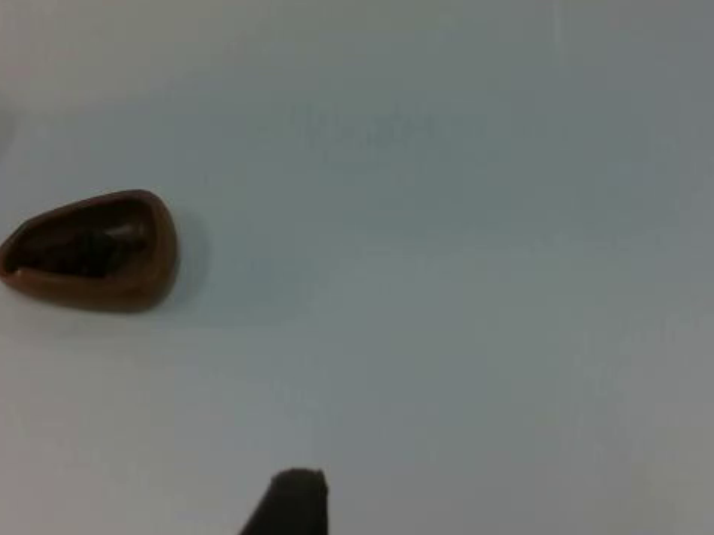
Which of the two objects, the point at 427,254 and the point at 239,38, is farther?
the point at 239,38

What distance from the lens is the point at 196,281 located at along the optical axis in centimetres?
50.1

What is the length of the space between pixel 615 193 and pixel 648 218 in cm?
2.6

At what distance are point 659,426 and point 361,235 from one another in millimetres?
191

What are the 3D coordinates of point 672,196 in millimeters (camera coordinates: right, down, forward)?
(186, -42, 542)

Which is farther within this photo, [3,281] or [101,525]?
[3,281]

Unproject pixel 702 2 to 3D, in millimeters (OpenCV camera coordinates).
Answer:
(251, -193, 674)

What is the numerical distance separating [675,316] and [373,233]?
170 mm

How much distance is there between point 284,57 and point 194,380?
0.881 feet

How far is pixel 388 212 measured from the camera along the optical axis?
21.07 inches

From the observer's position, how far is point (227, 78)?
0.618m

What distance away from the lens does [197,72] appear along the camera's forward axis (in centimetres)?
62.2

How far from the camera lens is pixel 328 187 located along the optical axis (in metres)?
0.549

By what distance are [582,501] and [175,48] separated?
0.411 meters

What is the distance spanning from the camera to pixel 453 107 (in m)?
0.598

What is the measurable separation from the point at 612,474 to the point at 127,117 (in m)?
0.368

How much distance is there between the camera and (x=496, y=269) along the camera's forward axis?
0.505 m

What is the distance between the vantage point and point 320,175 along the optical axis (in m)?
0.556

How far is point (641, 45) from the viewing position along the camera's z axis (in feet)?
2.100

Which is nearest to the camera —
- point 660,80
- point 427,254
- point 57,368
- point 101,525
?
point 101,525

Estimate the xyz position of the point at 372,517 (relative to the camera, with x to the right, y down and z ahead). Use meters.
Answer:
(0.007, 0.112, 0.409)

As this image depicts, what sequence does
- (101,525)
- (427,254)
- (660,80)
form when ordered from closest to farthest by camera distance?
(101,525)
(427,254)
(660,80)
